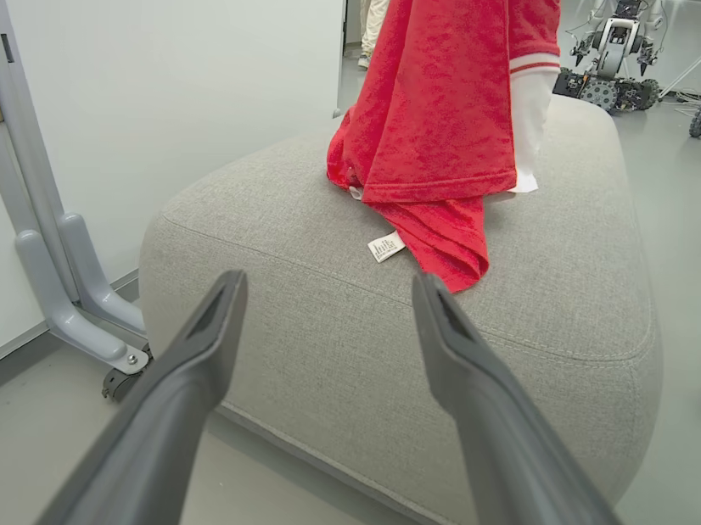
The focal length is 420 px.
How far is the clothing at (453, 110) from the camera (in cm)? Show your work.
Real size ~ 16.9 cm
Opposite edges: (366, 75), (540, 145)
Apparent size = sqrt((540 - 366)**2 + (145 - 75)**2) = 188 px
Distance = focal length * real size / apparent size = 420 * 16.9 / 188 = 37.8 cm
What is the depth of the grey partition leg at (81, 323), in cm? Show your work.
Real size ~ 25.0 cm
Opposite edges: (15, 248), (126, 373)
Apparent size = sqrt((126 - 15)**2 + (373 - 248)**2) = 167 px
Distance = focal length * real size / apparent size = 420 * 25.0 / 167 = 62.9 cm
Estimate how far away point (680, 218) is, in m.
1.327
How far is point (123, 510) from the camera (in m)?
0.057
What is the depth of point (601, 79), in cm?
268.8
